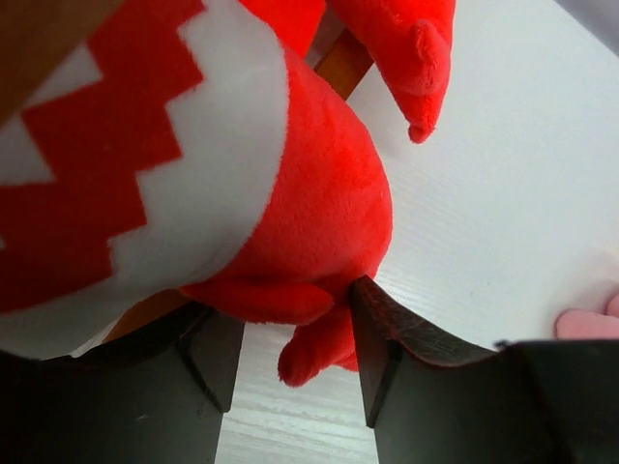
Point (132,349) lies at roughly 7.5 cm from the camera.
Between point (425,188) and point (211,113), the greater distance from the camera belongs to point (425,188).
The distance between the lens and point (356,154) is 10.4 cm.
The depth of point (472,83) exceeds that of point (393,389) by 15.7 cm.
